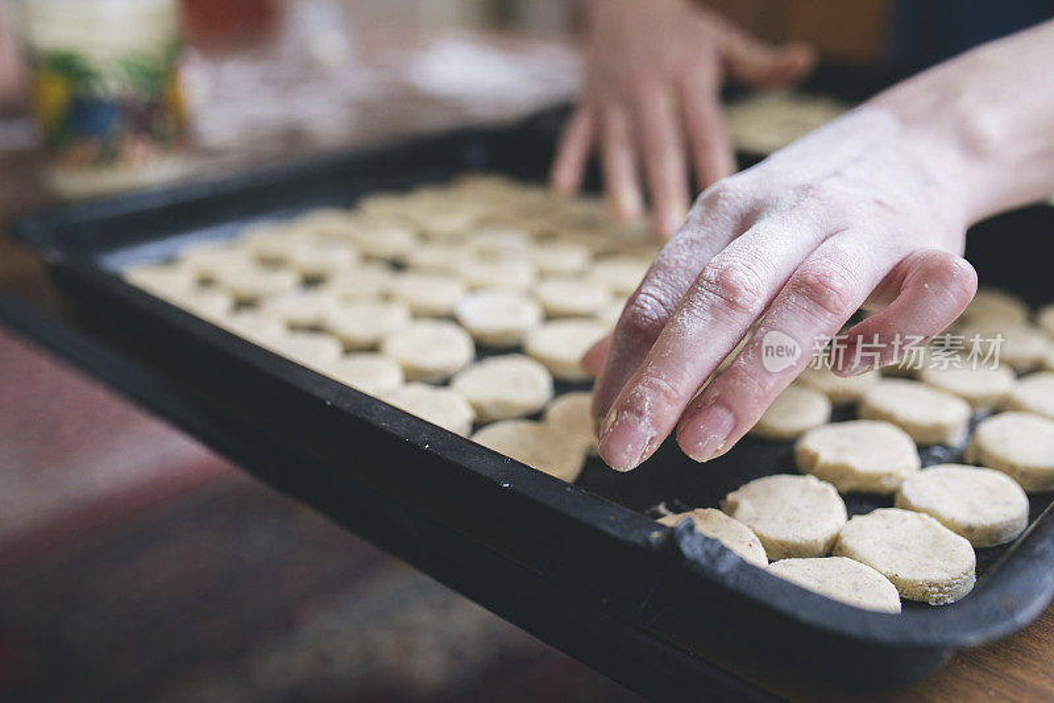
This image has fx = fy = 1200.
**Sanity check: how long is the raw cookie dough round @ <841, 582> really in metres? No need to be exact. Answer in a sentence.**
I'd put the raw cookie dough round @ <841, 582> at 0.04 m.

